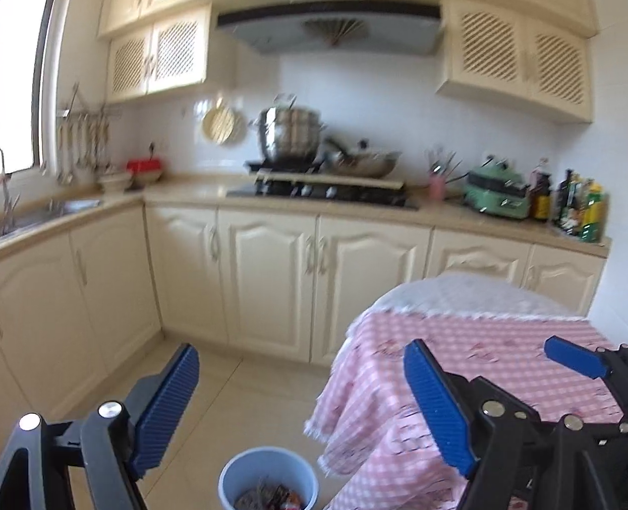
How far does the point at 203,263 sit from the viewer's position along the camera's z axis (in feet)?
4.18

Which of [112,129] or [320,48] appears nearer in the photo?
[320,48]

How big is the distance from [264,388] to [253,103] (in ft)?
4.79

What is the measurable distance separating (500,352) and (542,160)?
1.14 meters

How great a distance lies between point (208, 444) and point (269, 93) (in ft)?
5.54

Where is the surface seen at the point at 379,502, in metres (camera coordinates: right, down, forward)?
(0.101, 0.359, 0.338)

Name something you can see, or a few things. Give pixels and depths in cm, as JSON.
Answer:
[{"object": "blue bucket", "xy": [269, 495], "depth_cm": 70.0}, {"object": "wok", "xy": [366, 162], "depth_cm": 115.9}, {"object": "green appliance", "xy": [497, 192], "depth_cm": 102.2}, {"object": "steel pot", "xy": [293, 134], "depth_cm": 124.9}, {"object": "gas stove", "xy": [328, 189], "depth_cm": 117.0}, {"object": "pink checked tablecloth", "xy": [464, 345], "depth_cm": 45.9}]

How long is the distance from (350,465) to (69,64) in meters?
2.10

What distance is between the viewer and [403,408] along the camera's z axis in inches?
13.21

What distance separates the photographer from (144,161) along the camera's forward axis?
163.1 centimetres

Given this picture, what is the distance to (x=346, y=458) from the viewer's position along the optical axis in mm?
482

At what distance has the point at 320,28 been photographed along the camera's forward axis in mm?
1083

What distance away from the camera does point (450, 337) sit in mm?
483

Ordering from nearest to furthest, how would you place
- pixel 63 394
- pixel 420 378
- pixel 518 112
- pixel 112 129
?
pixel 420 378, pixel 63 394, pixel 518 112, pixel 112 129

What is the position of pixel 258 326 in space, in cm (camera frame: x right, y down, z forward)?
(-24.4, 31.2, 131.9)

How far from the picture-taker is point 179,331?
4.773 ft

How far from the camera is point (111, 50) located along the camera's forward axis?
1.29m

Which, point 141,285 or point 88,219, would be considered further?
point 141,285
